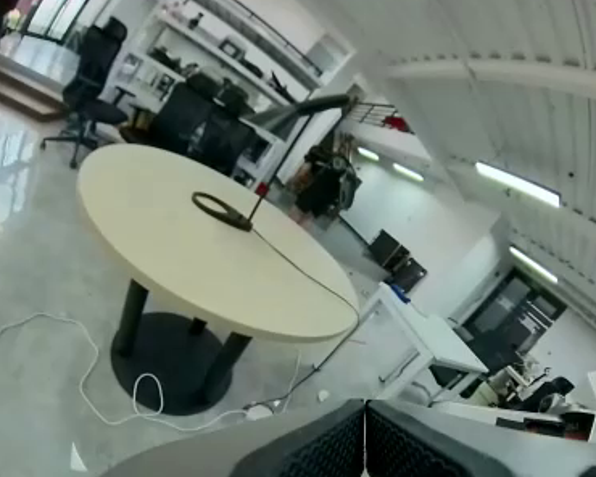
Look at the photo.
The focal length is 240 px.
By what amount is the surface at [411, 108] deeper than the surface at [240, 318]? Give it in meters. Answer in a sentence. The depth gap between the surface at [240, 318] and the farther surface at [411, 108] is 3.01 metres.
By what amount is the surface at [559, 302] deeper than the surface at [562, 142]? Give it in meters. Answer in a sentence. The depth gap between the surface at [562, 142] and the farther surface at [559, 302] is 1.80 metres.
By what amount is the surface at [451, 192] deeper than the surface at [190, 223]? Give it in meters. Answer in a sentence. The depth gap between the surface at [190, 223] and the farther surface at [451, 192] is 4.04 metres.
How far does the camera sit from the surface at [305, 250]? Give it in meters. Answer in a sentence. The range from the camera to the surface at [305, 250] is 0.99 metres.
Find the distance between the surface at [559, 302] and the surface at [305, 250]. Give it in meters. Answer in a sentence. Taking depth into account, the surface at [559, 302] and the surface at [305, 250] are 6.15 metres apart.
